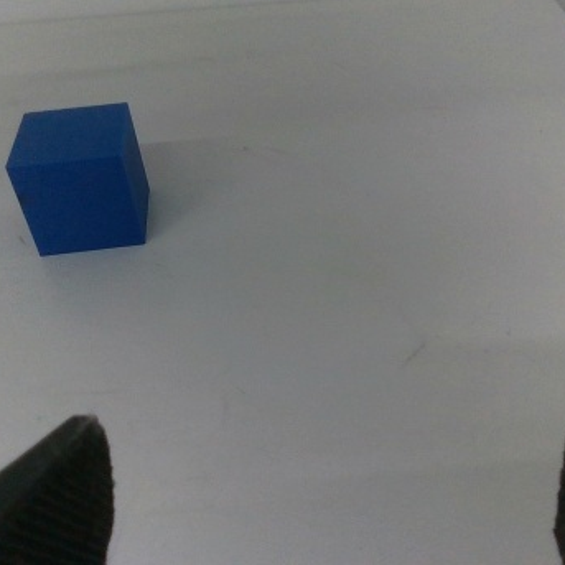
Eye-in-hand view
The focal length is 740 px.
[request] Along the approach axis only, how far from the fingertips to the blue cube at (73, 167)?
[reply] Estimated 23.2 cm.
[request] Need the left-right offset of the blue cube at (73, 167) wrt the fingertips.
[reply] 10.9 cm left to line up with the blue cube at (73, 167).
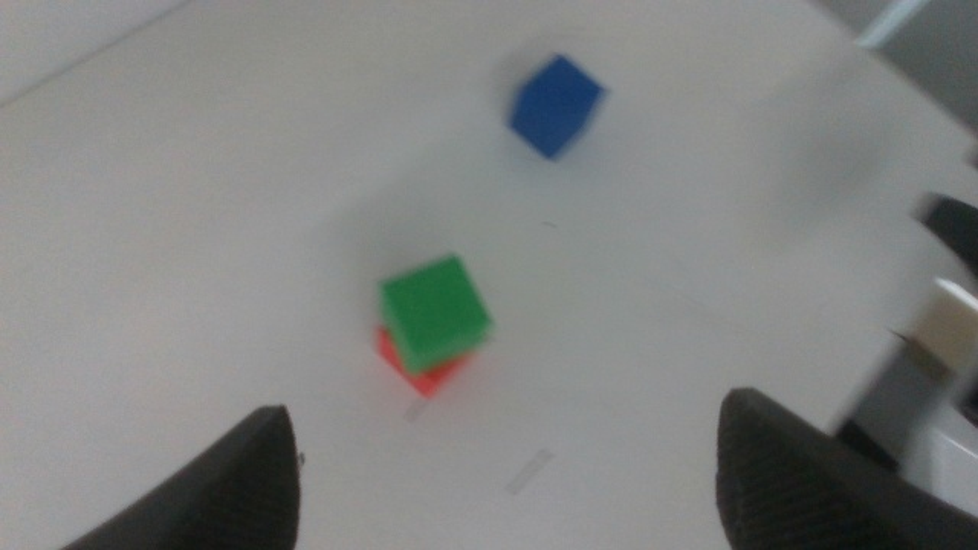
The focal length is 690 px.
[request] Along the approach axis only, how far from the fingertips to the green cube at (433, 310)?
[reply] Estimated 26.0 cm.
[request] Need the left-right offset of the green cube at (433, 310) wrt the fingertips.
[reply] 3.5 cm left to line up with the green cube at (433, 310).
